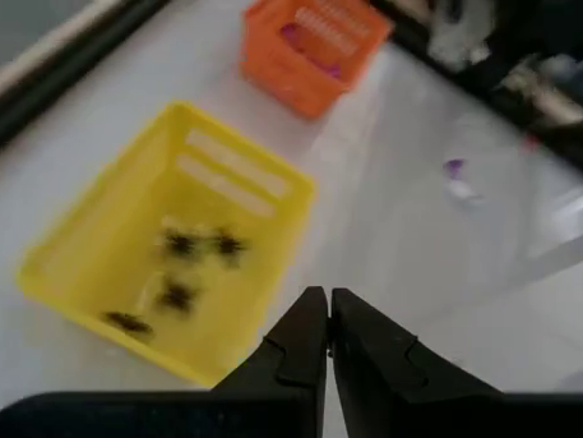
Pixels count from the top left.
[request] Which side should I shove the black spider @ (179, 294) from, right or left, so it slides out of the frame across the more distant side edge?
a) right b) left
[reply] b)
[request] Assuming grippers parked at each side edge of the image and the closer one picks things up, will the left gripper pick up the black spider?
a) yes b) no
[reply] a)
